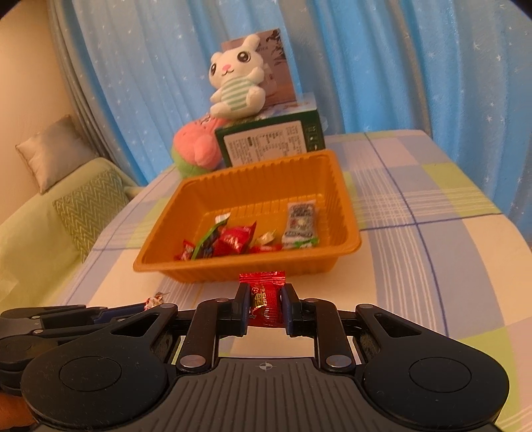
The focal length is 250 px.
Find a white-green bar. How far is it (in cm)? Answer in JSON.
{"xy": [299, 223], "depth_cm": 32.8}
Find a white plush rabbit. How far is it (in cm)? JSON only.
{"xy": [238, 81], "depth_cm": 41.9}
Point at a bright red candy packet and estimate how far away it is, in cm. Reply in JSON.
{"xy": [264, 299], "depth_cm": 13.4}
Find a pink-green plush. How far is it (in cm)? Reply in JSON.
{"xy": [196, 150], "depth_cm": 52.6}
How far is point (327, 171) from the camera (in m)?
0.360
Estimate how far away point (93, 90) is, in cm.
100.9
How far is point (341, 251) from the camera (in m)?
0.222
